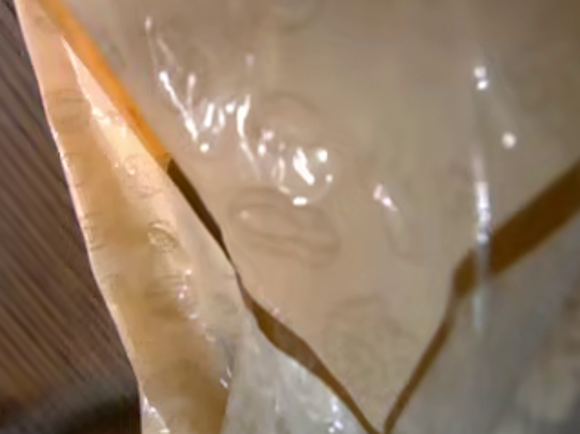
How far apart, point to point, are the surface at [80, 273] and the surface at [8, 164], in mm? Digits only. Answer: 19
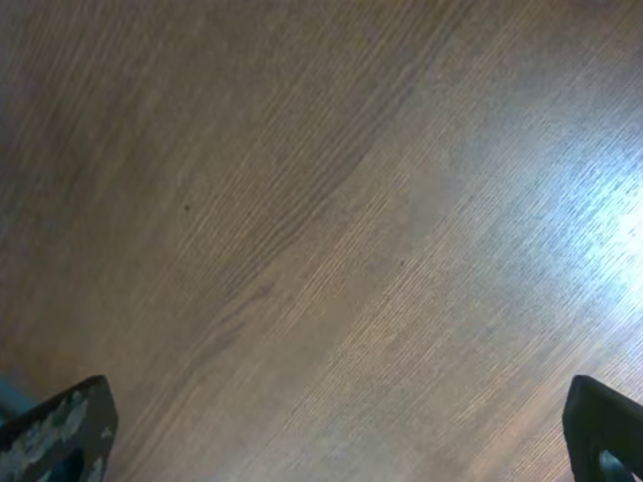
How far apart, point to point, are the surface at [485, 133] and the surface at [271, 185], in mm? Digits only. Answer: 149
